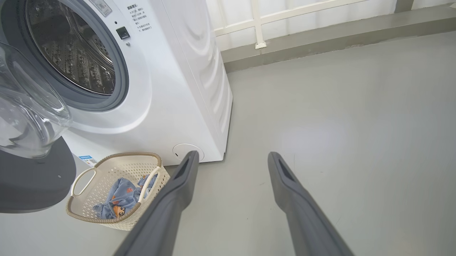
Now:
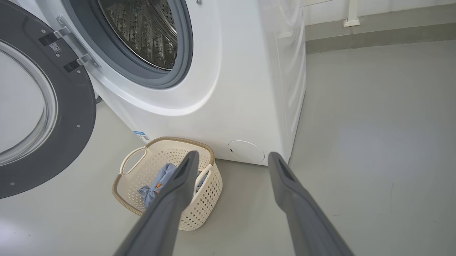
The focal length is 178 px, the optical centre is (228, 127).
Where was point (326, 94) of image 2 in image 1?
[247, 101]
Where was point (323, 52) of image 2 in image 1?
[244, 69]
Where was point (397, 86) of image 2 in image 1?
[293, 89]
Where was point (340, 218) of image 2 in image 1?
[261, 185]
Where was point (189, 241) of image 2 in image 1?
hidden
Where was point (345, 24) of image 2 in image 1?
[256, 46]
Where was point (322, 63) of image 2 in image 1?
[244, 78]
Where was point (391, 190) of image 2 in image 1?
[291, 158]
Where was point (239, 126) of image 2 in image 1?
[177, 132]
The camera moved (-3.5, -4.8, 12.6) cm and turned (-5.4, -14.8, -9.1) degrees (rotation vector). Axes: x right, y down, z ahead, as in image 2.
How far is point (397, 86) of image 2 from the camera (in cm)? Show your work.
Match in image 1: (293, 89)
Lens distortion: too large to triangulate
Depth by eye ≈ 58.7 cm
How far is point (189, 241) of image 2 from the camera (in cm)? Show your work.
Match in image 1: hidden, so can't triangulate
Depth by eye ≈ 44.5 cm
